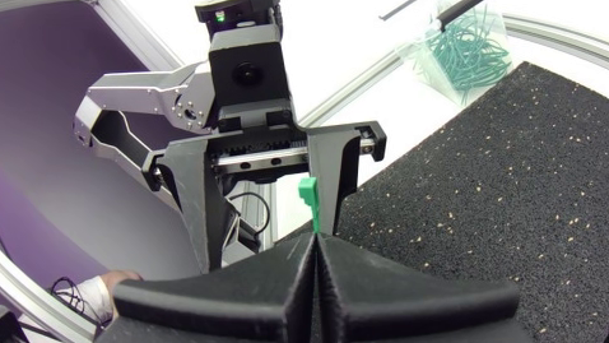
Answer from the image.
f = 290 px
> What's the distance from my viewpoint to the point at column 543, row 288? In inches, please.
7.4
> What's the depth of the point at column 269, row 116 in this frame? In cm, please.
17.6
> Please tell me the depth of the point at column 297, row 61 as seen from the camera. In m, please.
0.743
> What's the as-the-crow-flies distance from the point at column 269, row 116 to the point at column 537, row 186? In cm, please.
30.8
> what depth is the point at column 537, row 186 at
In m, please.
0.258
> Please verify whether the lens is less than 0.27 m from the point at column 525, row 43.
no
